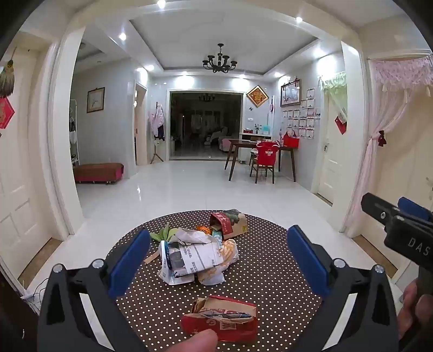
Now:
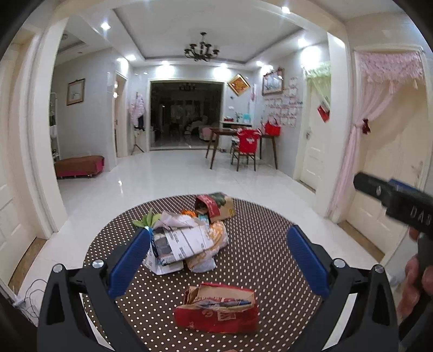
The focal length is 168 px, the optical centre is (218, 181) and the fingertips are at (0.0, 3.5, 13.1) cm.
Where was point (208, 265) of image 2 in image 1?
[217, 279]
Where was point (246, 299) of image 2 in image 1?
[247, 313]
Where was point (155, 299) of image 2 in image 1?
[165, 306]
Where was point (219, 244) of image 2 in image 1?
[229, 260]
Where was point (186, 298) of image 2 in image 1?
[193, 308]
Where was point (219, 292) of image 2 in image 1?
[224, 304]
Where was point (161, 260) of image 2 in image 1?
[174, 272]
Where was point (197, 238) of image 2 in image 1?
[208, 254]
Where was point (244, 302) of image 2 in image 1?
[245, 315]
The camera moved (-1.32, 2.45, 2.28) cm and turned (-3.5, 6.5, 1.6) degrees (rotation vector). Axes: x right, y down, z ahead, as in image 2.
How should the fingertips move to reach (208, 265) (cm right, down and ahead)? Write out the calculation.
In image 1: (217, 279)
Lens distortion: too large to triangulate
Depth by eye ≈ 31.1 cm
Right of the camera ≈ -1.9 cm
Down from the camera ≈ 17.3 cm
Offset = (right, down, depth) - fingertips = (-1.9, 17.3, 31.1) - (0.0, 3.5, 13.1) = (-1.9, 13.8, 18.0) cm
Would closing now pinch that exact spot? no
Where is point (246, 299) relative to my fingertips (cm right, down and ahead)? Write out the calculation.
In image 1: (247, 313)
Lens distortion: too large to triangulate
Depth by eye ≈ 22.5 cm
Right of the camera ≈ 4.8 cm
Down from the camera ≈ 19.8 cm
Offset = (right, down, depth) - fingertips = (4.8, 19.8, 22.5) - (0.0, 3.5, 13.1) = (4.8, 16.3, 9.4) cm
Would closing now pinch that exact spot? no
